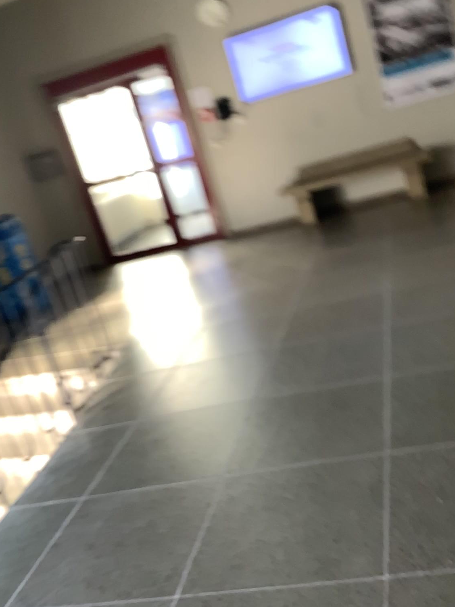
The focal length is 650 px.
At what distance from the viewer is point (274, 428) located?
9.98 ft

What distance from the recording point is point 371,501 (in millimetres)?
2314

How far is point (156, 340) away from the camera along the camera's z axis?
4808 mm

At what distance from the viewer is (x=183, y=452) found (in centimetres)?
311

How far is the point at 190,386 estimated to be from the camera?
12.6ft

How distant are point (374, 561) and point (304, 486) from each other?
521mm

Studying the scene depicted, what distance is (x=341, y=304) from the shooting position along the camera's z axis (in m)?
4.35

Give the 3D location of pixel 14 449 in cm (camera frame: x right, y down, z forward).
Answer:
(-150, 103, 472)

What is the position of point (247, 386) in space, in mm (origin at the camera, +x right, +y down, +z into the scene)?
(110, 453, 3600)

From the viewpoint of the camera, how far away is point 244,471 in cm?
277

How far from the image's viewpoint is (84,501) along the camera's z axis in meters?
2.96

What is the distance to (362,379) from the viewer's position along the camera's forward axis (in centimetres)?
323

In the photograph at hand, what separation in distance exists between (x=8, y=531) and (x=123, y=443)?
0.70m

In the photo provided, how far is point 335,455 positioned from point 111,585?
0.97 m

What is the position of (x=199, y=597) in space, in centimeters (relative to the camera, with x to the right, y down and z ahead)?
(-9, 94, 214)
